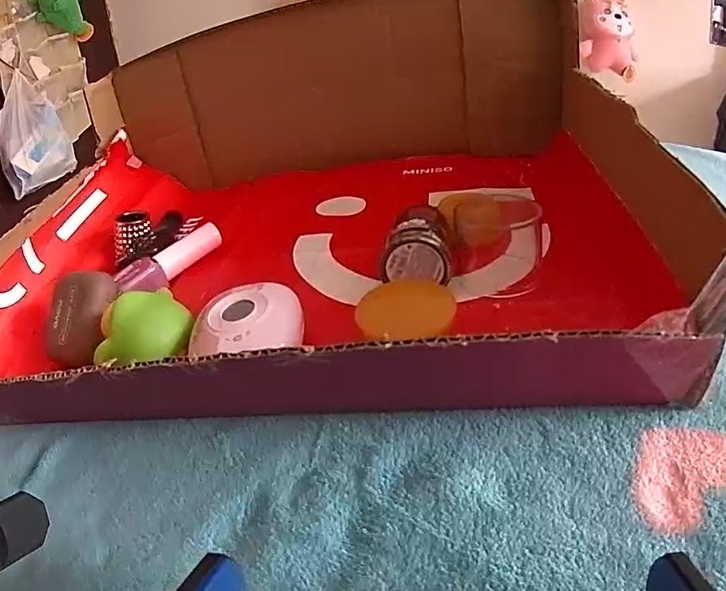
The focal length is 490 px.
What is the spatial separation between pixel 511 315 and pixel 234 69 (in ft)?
0.957

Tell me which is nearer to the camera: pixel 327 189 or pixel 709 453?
pixel 709 453

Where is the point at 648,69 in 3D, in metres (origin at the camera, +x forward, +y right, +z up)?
(1.140, 0.759, 0.711)

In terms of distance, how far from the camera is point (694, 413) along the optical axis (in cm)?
13.9

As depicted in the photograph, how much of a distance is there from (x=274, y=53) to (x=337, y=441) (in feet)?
0.986

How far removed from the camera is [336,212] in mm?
310

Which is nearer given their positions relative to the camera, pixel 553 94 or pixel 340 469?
pixel 340 469

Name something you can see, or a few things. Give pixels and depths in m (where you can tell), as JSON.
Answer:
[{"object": "pink nail polish bottle", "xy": [179, 258], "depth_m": 0.268}, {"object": "orange lid", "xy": [406, 308], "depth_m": 0.182}, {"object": "clear cup", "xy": [518, 238]}, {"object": "dark glitter jar", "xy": [418, 246], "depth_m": 0.199}, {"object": "cardboard box", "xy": [315, 382], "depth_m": 0.151}, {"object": "grey eye shadow case", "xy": [75, 314], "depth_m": 0.219}]

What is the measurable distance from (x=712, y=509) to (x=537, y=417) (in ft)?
0.218

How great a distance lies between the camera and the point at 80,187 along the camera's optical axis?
0.326 m

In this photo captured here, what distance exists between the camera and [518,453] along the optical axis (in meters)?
0.142

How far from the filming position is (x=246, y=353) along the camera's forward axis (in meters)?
0.138

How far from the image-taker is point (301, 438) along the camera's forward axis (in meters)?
0.164

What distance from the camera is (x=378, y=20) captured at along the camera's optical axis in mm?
314

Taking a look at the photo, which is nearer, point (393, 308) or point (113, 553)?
point (113, 553)

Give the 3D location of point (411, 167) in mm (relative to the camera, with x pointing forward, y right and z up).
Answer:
(357, 33, 96)

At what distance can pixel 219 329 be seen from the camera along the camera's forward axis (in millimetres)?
180

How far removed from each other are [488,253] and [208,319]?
0.449ft
